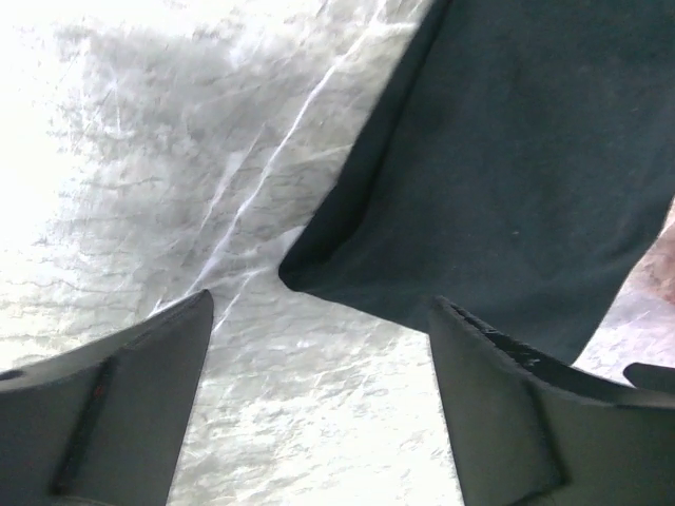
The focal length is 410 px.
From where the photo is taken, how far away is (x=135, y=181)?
151 millimetres

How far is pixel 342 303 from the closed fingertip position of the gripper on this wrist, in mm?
67

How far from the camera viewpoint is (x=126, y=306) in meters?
0.170

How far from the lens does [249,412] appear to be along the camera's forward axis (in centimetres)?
22.4

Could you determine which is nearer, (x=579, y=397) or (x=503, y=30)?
(x=579, y=397)

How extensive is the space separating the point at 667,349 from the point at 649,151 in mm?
291

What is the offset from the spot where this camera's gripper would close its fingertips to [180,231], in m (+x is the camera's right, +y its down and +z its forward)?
(-0.056, -0.027, 0.016)

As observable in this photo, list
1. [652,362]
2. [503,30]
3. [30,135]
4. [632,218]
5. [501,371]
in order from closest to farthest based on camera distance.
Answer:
[501,371]
[30,135]
[503,30]
[632,218]
[652,362]

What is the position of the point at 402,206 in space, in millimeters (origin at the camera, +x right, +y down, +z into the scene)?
(32, -24, 202)

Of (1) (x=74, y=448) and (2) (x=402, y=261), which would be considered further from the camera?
(2) (x=402, y=261)

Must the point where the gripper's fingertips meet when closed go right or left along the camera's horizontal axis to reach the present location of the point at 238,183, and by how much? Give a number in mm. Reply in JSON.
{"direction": "left", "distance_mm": 33}

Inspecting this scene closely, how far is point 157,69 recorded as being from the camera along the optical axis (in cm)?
13.8

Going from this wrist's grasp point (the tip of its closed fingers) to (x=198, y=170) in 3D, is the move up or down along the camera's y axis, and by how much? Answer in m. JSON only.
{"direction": "up", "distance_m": 0.051}

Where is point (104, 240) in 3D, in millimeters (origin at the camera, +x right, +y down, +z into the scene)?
(-87, -6, 155)

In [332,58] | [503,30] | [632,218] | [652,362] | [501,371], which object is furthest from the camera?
[652,362]

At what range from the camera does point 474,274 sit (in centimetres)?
24.4

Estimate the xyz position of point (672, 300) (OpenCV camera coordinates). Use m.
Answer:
(0.320, 0.043, 0.388)

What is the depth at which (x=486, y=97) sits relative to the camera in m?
0.194

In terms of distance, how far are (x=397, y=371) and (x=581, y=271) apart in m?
0.142

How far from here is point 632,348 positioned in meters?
0.397

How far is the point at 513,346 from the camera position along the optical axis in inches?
3.82

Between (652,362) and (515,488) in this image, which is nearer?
(515,488)

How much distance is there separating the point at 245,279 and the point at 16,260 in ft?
0.277

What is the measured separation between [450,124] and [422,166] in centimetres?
2.3

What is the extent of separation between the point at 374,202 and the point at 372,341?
0.284ft

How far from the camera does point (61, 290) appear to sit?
0.513 ft

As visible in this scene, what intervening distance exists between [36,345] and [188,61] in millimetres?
124
